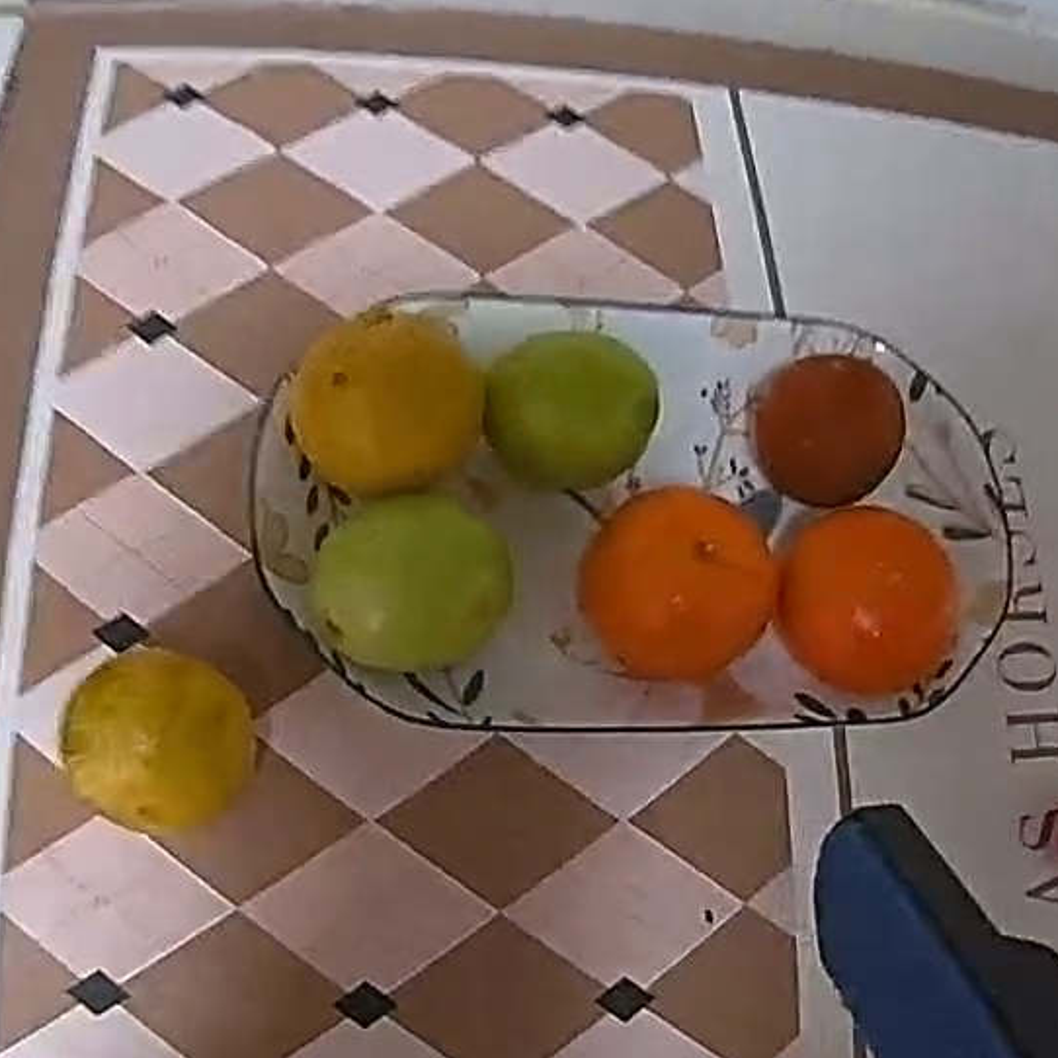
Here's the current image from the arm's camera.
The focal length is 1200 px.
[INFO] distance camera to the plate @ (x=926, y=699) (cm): 38.0
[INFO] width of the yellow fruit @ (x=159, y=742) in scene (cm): 5.8
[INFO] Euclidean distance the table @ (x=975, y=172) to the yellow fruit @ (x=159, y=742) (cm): 46.4
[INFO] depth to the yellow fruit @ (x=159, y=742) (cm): 33.0
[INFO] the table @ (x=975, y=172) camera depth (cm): 52.3
